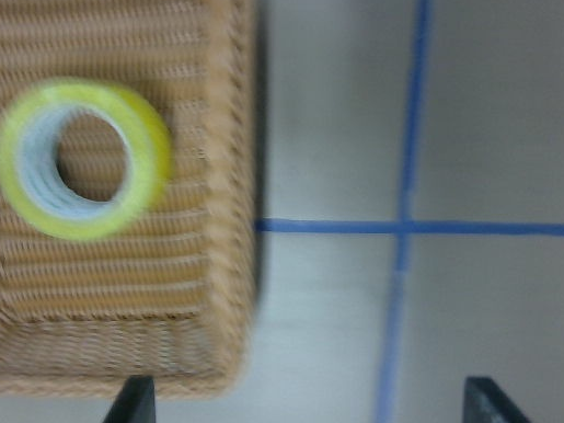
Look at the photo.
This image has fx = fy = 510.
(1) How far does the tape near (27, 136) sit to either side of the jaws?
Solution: With respect to the gripper tips, the lateral displacement of the tape near (27, 136) is 6.9 inches to the left.
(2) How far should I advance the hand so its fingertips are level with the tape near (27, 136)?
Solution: Ignoring sideways offset, the tape near (27, 136) is ahead of the fingertips along the tool axis by 7.6 inches.
